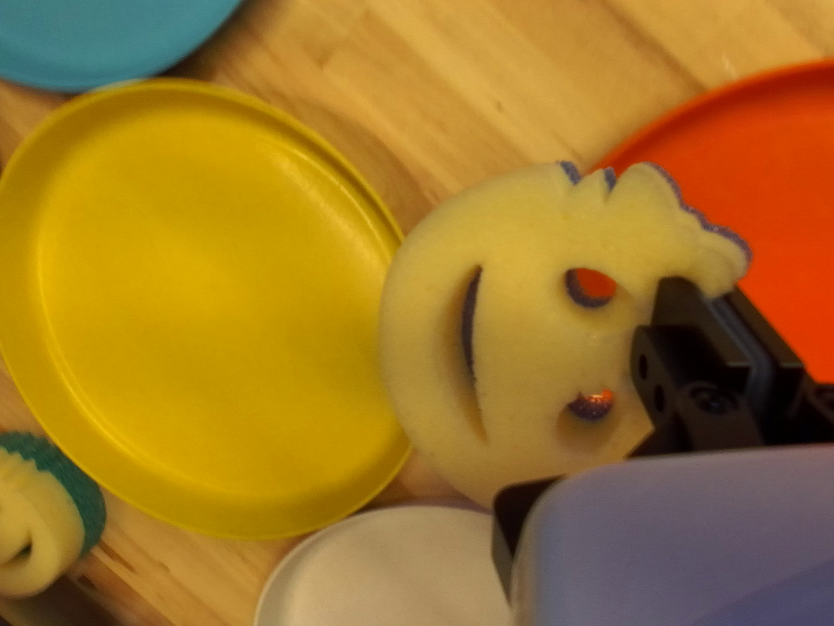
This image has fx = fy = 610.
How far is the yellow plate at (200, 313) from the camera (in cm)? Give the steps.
Real span ≈ 24.4 cm
Edge pixels: (188, 80), (202, 533)
Span in the image = √((202 − 188)² + (533 − 80)²) = 453 px
Depth = focal length × real span ÷ span in the image = 610 × 24.4 ÷ 453 = 32.9 cm
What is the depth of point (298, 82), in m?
0.284
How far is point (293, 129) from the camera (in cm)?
27.7
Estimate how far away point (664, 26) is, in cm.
24.5
